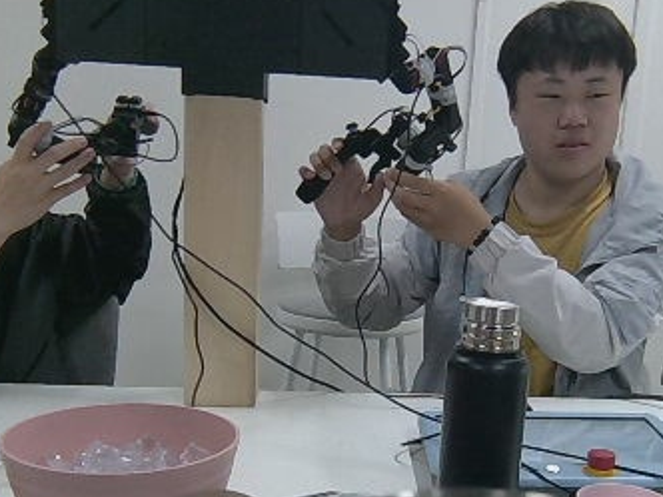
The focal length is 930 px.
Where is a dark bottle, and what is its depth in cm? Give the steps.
Location: (484, 398)
Edges: (446, 391), (526, 396)
Apparent size = √((526 - 446)² + (396 - 391)²) = 80 px
Actual size ≈ 6.6 cm
Distance from the camera = focal length · actual size / apparent size = 930 · 6.6 / 80 = 76.7 cm
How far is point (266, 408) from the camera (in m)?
1.234
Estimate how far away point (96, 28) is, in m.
1.107
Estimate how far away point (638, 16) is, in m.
2.441
